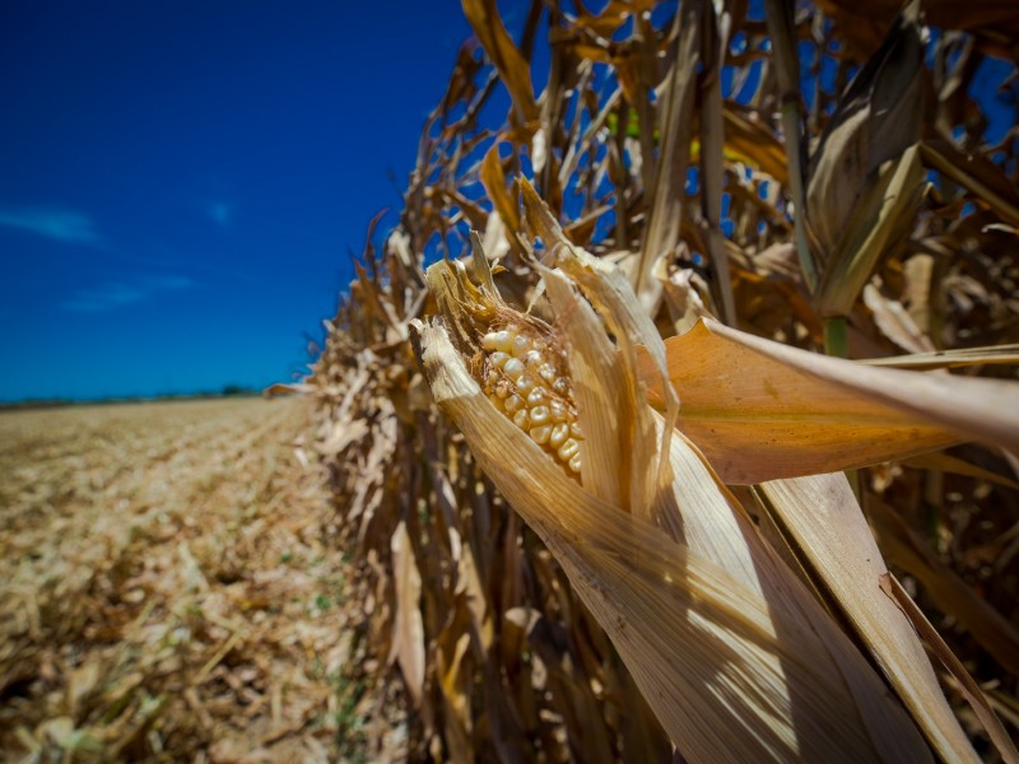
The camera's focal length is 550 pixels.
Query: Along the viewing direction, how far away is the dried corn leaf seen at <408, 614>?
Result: The camera is 74.8 cm from the dried corn leaf seen at <408, 614>.
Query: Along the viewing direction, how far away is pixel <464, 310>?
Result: The camera is 30.1 cm from pixel <464, 310>.
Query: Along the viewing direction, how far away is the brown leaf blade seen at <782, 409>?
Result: The camera is 24.1 cm from the brown leaf blade seen at <782, 409>.
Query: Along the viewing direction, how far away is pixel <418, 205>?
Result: The camera is 96.4 cm from pixel <418, 205>.
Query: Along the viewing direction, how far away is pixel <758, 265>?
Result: The camera is 56.8 cm from pixel <758, 265>.
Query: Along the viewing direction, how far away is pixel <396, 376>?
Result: The camera is 76.7 cm from pixel <396, 376>.
